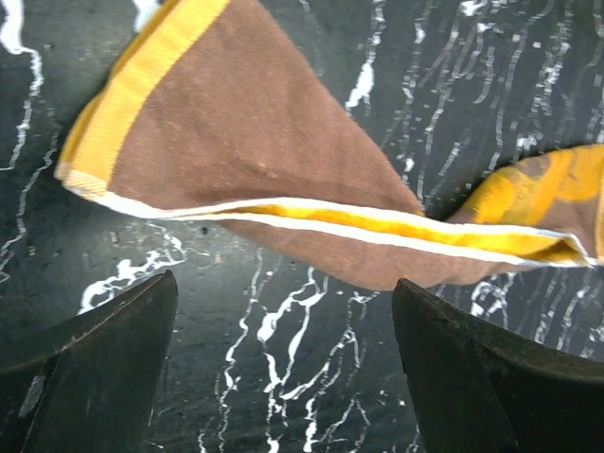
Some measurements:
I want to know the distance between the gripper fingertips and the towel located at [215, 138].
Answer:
0.092 metres
